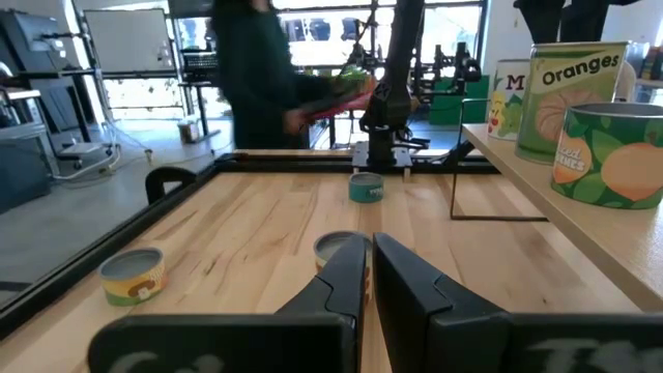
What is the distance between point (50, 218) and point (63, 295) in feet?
9.126

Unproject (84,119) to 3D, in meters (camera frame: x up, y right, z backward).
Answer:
(0.790, -2.829, -3.749)

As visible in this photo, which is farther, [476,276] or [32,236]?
[32,236]

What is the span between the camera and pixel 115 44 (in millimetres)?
4085

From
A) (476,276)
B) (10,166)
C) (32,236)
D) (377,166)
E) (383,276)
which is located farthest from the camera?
(10,166)

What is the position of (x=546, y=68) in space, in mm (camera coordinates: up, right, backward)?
(101, 177, -278)

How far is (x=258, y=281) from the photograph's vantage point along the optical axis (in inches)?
15.46

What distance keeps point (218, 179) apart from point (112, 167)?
11.498ft

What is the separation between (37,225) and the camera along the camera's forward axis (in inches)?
93.36

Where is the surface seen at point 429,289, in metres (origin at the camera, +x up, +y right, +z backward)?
(-0.020, 0.019, -0.068)

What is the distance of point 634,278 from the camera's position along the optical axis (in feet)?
0.498

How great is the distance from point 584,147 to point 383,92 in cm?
47.3

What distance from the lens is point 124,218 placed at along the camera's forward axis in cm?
243.8

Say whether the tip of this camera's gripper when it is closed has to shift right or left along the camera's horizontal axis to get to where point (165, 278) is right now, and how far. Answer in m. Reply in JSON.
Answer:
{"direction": "left", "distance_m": 0.209}

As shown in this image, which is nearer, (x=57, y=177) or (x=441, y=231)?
(x=441, y=231)

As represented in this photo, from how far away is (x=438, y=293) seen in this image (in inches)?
2.60

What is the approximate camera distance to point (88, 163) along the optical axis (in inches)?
137.79

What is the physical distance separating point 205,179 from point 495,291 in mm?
571

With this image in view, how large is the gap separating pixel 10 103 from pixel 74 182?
0.814m

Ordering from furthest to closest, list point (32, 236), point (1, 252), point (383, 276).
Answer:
1. point (32, 236)
2. point (1, 252)
3. point (383, 276)

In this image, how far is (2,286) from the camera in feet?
5.637

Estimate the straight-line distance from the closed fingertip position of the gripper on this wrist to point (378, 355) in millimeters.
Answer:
230

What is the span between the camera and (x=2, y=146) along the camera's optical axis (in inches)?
101.31

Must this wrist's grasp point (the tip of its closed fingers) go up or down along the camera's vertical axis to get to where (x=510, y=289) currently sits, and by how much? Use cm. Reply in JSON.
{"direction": "down", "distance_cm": 9.2}

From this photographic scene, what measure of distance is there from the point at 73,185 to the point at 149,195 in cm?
319.7

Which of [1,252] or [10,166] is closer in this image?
[1,252]

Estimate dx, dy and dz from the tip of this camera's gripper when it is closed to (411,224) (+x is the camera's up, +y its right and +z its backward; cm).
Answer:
(-3.4, 10.7, -40.2)
